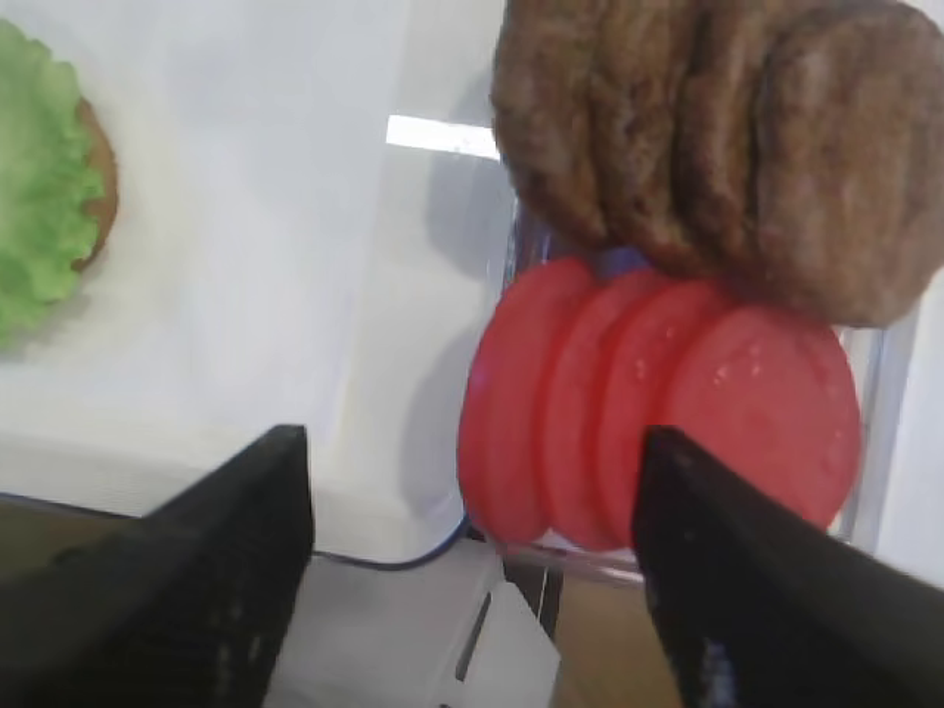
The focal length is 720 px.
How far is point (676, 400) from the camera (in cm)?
19.6
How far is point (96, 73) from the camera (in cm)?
25.9
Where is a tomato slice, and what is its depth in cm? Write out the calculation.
Position in the image: (496, 427)
Endpoints: (492, 535), (544, 264)
Span in pixels = sqrt((544 - 492)^2 + (535 - 264)^2) = 276 px
True span ≈ 7.0 cm
Depth = focal length * true span / span in pixels = 720 * 7.0 / 276 = 18.3 cm
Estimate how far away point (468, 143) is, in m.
0.25
